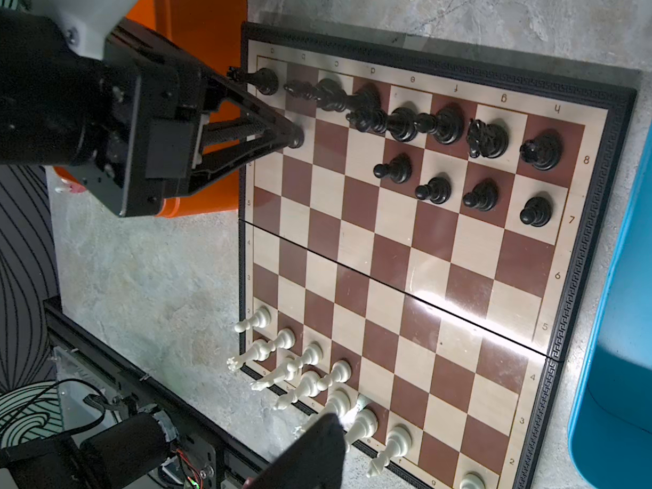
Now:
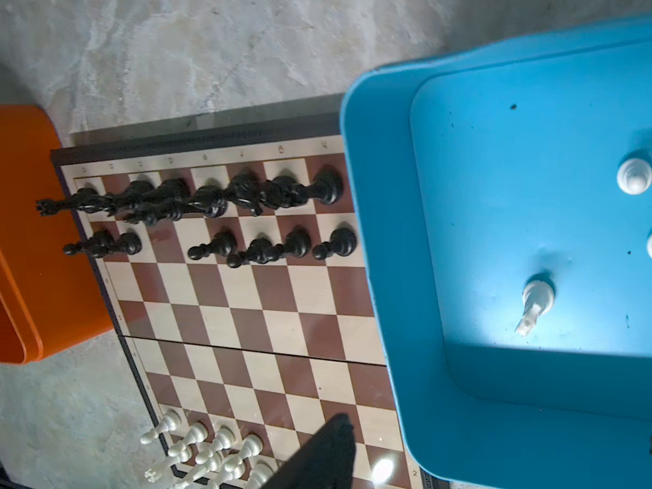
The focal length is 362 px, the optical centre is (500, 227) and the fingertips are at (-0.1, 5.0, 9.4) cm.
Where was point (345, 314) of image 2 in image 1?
[504, 283]
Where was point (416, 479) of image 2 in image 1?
[511, 467]
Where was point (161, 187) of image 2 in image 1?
[357, 95]
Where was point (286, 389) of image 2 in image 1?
[401, 331]
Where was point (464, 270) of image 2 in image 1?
[650, 283]
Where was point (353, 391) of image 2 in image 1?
[478, 359]
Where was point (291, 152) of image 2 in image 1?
[515, 104]
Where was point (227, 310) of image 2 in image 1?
[370, 234]
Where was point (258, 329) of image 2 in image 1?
[397, 263]
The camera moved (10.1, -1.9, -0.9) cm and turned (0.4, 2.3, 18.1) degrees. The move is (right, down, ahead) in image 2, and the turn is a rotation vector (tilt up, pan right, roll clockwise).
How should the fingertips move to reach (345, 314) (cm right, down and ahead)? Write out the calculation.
Match in image 1: (504, 283)
Lens distortion: small
With the camera's turn undone = (504, 283) rotated by (-0.4, -2.3, -18.1) degrees = (507, 284)
Disparity in x = 507 - 345 = 162 px
Pixels from centre = 507 - 500 = 7 px
Depth = (focal length * move right - pixels from centre * move ahead) / disparity = (362 * 10.1 - 7 * (-0.9)) / 162 = (3656.2 - (-6.3)) / 162 = 3662.5 / 162 = 22.6 cm
Right of the camera: about -9.8 cm
Down from the camera: about 5.2 cm
From the fingertips = (right, down, depth) - fingertips = (-9.8, 5.2, 22.6) - (-0.1, 5.0, 9.4) = (-9.7, 0.2, 13.2) cm
Is that point where the fingertips would close? no
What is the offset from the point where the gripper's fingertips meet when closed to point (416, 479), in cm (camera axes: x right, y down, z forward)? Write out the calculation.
Match in image 1: (511, 467)
Lens distortion: small
With the camera's turn undone = (511, 467) rotated by (-0.4, -2.3, -18.1) degrees = (571, 456)
Disparity in x = 571 - 416 = 155 px
Pixels from centre = 571 - 500 = 71 px
Depth = (focal length * move right - pixels from centre * move ahead) / disparity = (362 * 10.1 - 71 * (-0.9)) / 155 = (3656.2 - (-63.9)) / 155 = 3720.1 / 155 = 24.0 cm
Right of the camera: about -5.7 cm
Down from the camera: about 15.7 cm
From the fingertips = (right, down, depth) - fingertips = (-5.7, 15.7, 24.0) - (-0.1, 5.0, 9.4) = (-5.6, 10.7, 14.6) cm
Is that point where the fingertips would close? no
